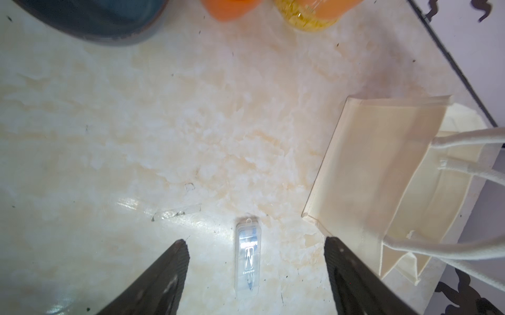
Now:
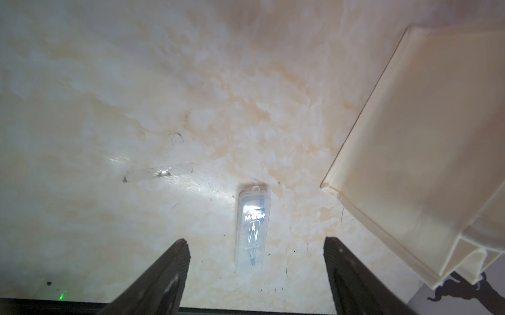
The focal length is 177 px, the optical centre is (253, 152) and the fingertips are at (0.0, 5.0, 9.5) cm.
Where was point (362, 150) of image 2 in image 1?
[329, 184]
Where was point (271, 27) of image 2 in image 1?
[252, 110]
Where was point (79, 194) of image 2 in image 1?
[120, 232]
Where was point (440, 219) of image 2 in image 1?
[372, 232]
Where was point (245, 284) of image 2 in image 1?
[245, 310]
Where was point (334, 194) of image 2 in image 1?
[313, 222]
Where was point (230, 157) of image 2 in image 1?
[228, 197]
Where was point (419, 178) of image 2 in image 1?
[361, 204]
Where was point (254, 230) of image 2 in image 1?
[249, 256]
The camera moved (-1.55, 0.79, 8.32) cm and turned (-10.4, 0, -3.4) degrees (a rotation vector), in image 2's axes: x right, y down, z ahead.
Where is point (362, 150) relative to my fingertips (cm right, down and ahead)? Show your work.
Same point in image 1: (329, 184)
Lens distortion: small
With the camera's turn undone = (329, 184) rotated by (10.4, 0, 3.4) degrees = (327, 156)
Disparity in x = 327 - 362 = -35 px
Pixels from centre = 327 - 253 = 74 px
Depth = (focal length * move right - pixels from centre * move ahead) / disparity = (177 * (-1.55) - 74 * 8.32) / (-35) = (-274.35 - 615.68) / (-35) = -890.03 / (-35) = 25.4 cm
Right of the camera = (x - centre x) * depth / focal length = (362 - 253) * 25.4 / 177 = 15.6 cm
Down from the camera = (y - centre y) * depth / focal length = (150 - 152) * 25.4 / 177 = -0.3 cm
Offset = (right, down, depth) - fingertips = (15.6, -0.3, 25.4) - (0.0, 5.0, 9.5) = (15.6, -5.3, 15.9) cm
Between the fingers? no
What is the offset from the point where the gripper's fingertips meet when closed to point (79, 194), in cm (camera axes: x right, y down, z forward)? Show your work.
Same point in image 1: (120, 232)
Lens distortion: small
With the camera's turn undone = (120, 232) rotated by (10.4, 0, 3.4) degrees = (124, 189)
Disparity in x = 124 - 79 = 45 px
Pixels from centre = 124 - 253 = -129 px
Depth = (focal length * move right - pixels from centre * move ahead) / disparity = (177 * (-1.55) - (-129) * 8.32) / 45 = (-274.35 - (-1073.28)) / 45 = 798.93 / 45 = 17.8 cm
Right of the camera: about -17.7 cm
Down from the camera: about 4.0 cm
Offset = (right, down, depth) - fingertips = (-17.7, 4.0, 17.8) - (0.0, 5.0, 9.5) = (-17.7, -1.0, 8.3) cm
Between the fingers? no
